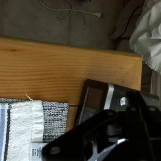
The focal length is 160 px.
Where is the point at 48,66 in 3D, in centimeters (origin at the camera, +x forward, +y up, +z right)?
(22.9, 1.9, -4.2)

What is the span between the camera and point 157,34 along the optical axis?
415 mm

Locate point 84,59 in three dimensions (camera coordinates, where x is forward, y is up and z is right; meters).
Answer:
(0.237, 0.030, 0.006)

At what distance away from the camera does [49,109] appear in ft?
0.761

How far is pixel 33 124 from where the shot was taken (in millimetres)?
227

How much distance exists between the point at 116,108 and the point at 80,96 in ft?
0.230

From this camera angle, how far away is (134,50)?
1.725ft

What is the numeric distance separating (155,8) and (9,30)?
2.174 ft

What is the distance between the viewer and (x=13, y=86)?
222 millimetres

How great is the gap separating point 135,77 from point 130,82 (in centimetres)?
1.0

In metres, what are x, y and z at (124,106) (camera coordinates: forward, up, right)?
(0.179, -0.029, 0.049)

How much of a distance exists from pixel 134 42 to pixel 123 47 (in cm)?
27.0

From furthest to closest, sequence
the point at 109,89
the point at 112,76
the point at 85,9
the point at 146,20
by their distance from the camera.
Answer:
the point at 85,9, the point at 146,20, the point at 112,76, the point at 109,89

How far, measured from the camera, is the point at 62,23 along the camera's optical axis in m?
0.863

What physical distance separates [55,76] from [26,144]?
0.316 ft

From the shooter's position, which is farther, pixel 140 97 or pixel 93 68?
pixel 93 68

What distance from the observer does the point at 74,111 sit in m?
0.240

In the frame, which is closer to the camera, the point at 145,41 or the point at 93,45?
the point at 145,41

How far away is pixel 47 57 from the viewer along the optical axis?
0.228m

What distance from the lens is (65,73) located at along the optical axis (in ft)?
0.766

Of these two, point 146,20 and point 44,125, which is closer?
point 44,125

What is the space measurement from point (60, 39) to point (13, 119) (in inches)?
27.36

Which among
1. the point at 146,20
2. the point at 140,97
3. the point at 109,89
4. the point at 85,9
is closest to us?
the point at 140,97
